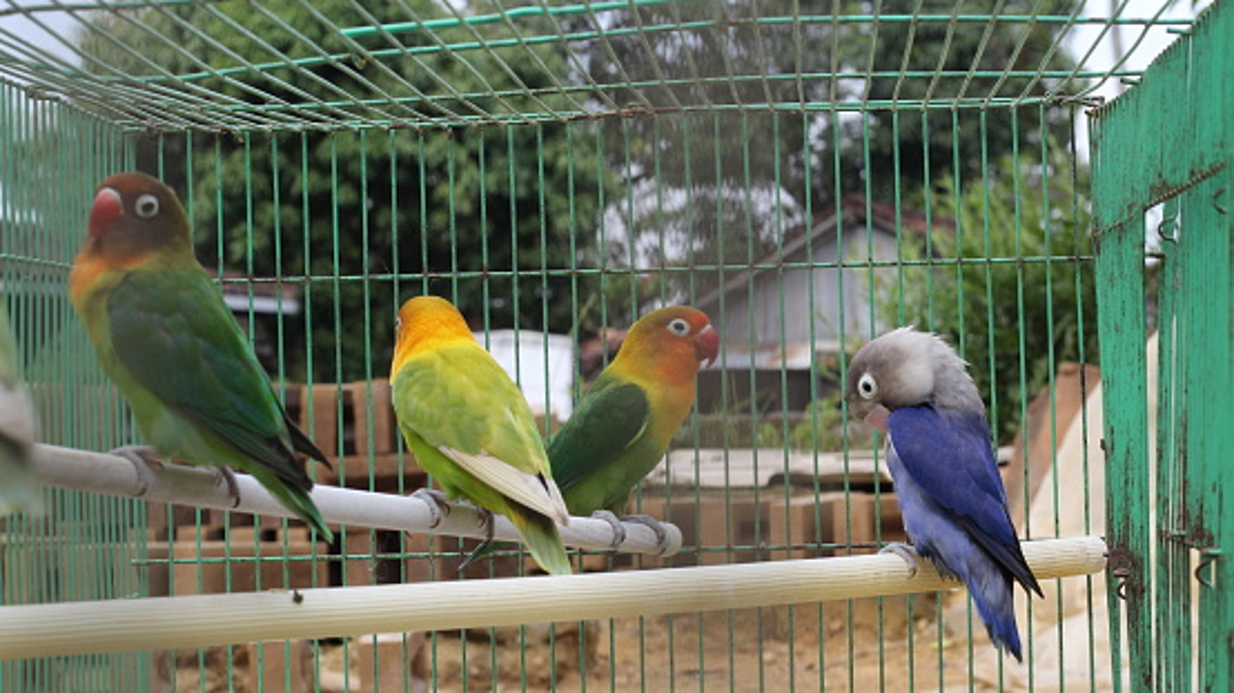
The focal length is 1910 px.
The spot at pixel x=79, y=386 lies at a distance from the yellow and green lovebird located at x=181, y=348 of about 1.6 in.
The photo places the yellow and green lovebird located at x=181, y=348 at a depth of 26.5 in.
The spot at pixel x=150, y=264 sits 25.8 in from the camera.
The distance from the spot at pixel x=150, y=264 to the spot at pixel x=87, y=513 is 3.9 in.
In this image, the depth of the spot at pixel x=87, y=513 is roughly 27.0 in.
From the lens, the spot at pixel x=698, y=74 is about 26.3 in away.
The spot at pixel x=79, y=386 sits 25.4 in from the camera.
